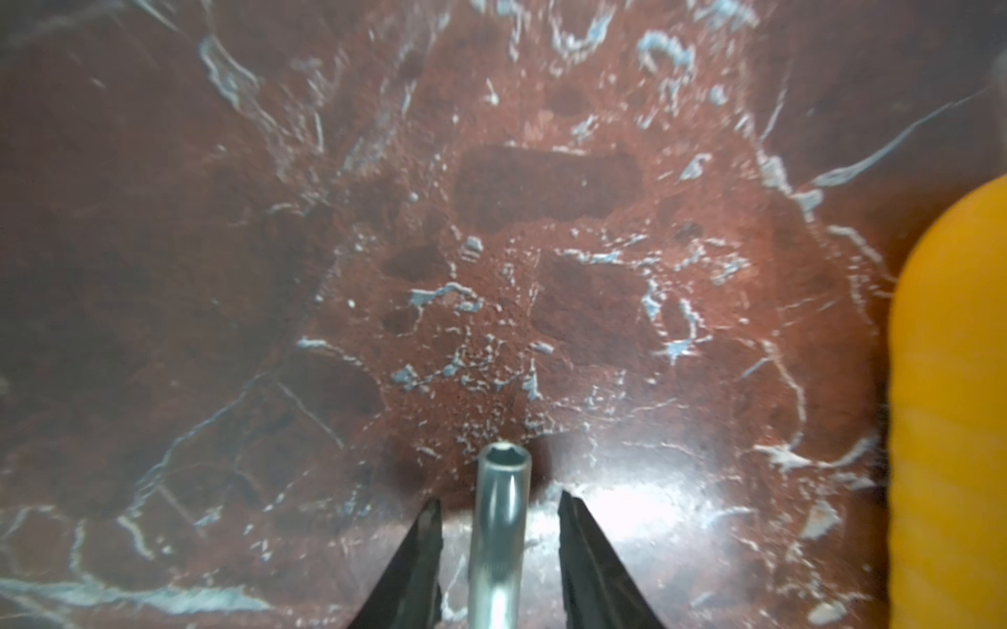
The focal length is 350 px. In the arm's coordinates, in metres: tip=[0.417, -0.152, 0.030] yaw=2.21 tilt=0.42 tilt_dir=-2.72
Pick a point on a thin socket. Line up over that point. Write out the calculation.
Thin socket: pixel (505, 459)
Where the gripper would land: (503, 512)
Gap right in the picture ≈ 0.001 m
Gap up in the picture ≈ 0.013 m
Picture right, in the arm's axes = (cos(yaw), sin(yaw)) = (cos(2.21), sin(2.21)) = (-0.597, 0.803)
Picture up, in the arm's axes = (-sin(yaw), cos(yaw)) = (-0.803, -0.597)
Move = gap right × picture right + gap up × picture up = 0.001 × (-0.597, 0.803) + 0.013 × (-0.803, -0.597) = (-0.011, -0.007) m
Target = tip + move = (0.417, -0.152) + (-0.011, -0.007) = (0.406, -0.159) m
Length of the move = √((-0.011)² + (-0.007)²) = 0.013 m
Lined up before the move (within 0.02 m)? 0.013 < 0.02, so yes
